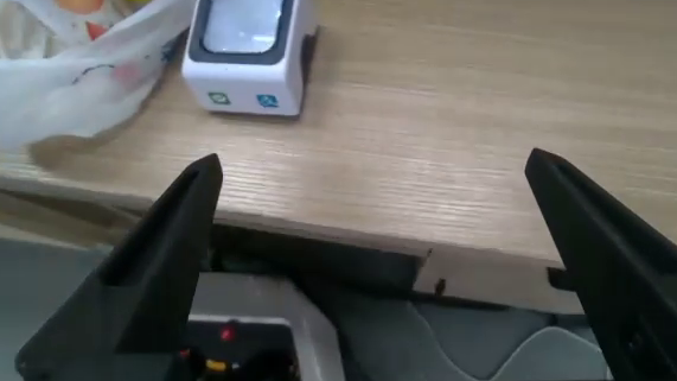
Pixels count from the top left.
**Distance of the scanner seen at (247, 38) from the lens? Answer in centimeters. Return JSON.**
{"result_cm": 29.2}

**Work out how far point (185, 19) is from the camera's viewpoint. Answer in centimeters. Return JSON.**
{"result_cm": 32.6}

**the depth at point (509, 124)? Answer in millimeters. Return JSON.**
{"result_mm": 313}

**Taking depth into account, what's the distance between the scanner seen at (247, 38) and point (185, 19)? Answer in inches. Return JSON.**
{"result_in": 3.0}

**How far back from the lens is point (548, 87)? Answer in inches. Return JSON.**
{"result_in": 12.7}

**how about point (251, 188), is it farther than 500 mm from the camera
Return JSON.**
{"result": false}

